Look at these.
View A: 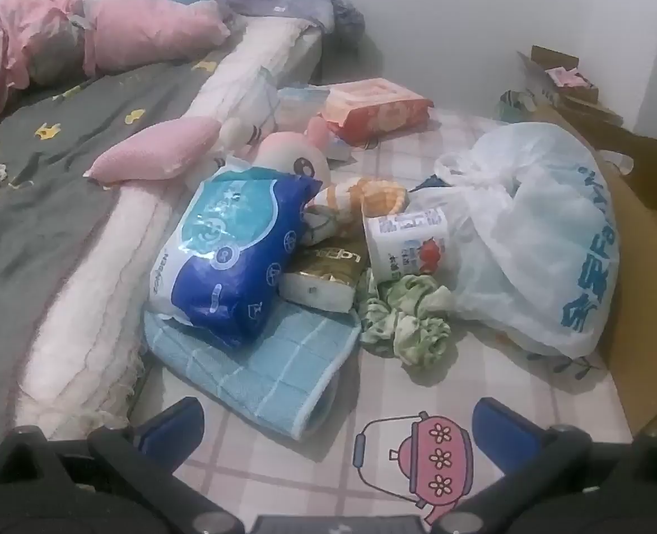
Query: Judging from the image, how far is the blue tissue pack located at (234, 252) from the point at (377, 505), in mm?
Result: 172
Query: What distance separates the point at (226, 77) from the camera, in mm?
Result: 623
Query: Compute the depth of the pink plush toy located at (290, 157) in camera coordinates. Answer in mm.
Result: 327
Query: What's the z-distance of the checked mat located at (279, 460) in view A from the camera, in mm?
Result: 221
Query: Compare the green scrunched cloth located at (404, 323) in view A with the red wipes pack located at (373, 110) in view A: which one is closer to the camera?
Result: green scrunched cloth
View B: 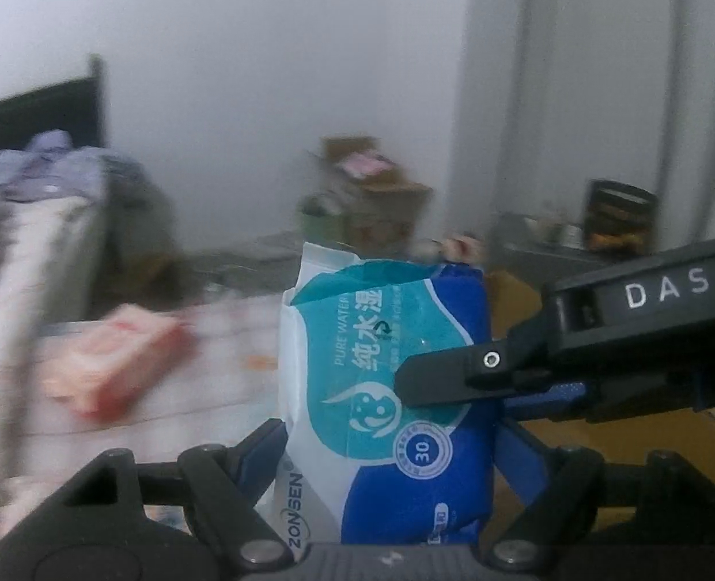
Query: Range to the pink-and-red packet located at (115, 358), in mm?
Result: 441
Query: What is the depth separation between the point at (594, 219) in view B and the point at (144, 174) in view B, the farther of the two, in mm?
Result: 522
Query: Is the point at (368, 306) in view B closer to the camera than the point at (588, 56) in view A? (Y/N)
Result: Y
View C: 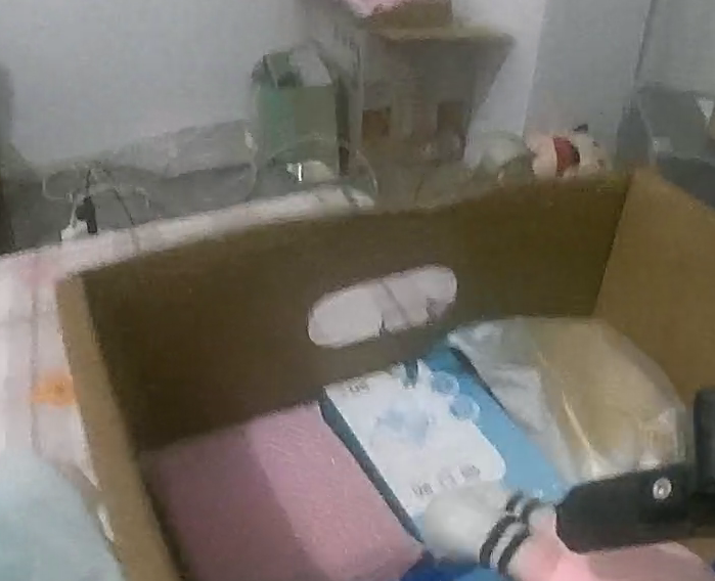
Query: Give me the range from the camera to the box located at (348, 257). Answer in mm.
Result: 322
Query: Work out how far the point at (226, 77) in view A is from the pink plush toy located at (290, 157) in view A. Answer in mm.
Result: 398
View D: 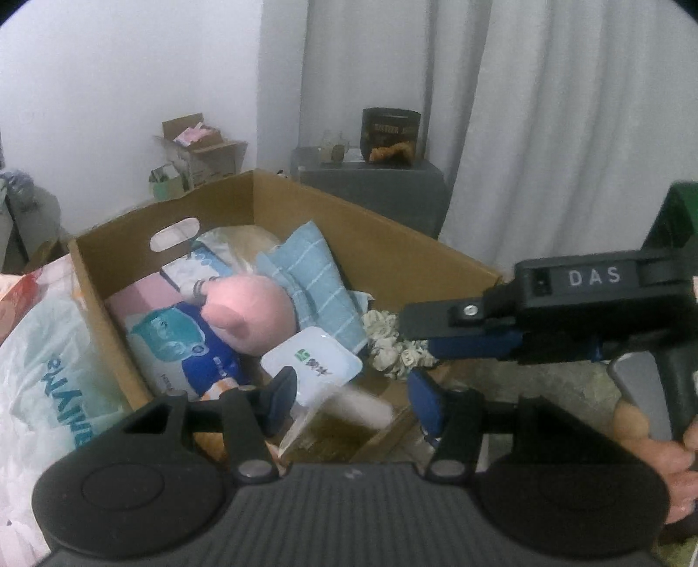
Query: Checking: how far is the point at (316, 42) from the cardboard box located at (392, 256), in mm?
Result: 1547
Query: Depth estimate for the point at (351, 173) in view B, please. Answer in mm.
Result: 1756
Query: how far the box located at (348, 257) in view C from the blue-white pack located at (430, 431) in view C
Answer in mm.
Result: 83
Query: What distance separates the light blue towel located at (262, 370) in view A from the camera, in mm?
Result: 247
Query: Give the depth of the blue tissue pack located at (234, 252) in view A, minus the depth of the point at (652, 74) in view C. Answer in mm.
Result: -1293
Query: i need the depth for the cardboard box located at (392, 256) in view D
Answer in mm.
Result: 347
